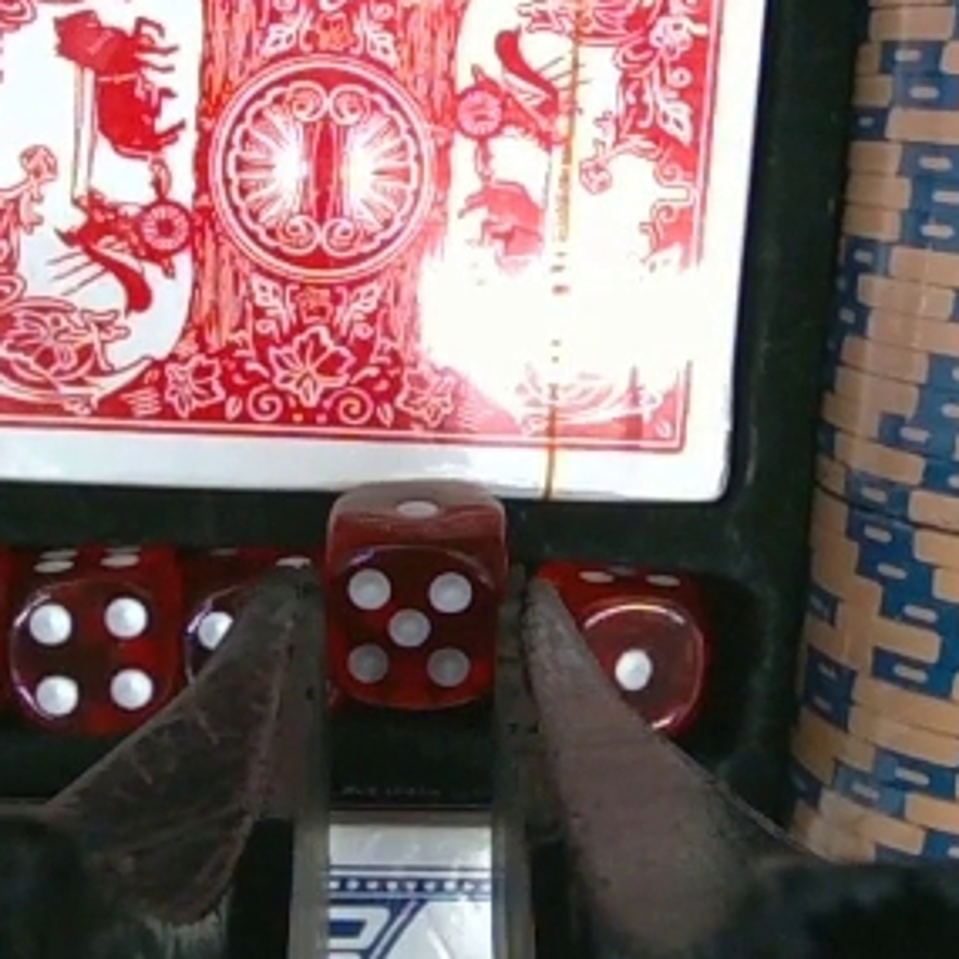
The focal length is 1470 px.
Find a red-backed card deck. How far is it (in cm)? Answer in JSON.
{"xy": [307, 99], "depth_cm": 14.5}
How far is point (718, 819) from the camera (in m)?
0.09
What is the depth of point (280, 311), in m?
0.15
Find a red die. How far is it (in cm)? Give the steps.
Pixel: (415, 560)
Endpoints: (415, 482), (415, 708)
Size in the image = 708 − 482 = 226 px
Real size ≈ 2.3 cm
Depth = focal length × real size / size in the image = 1470 × 2.3 / 226 = 15.0 cm
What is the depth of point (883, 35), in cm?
14.8
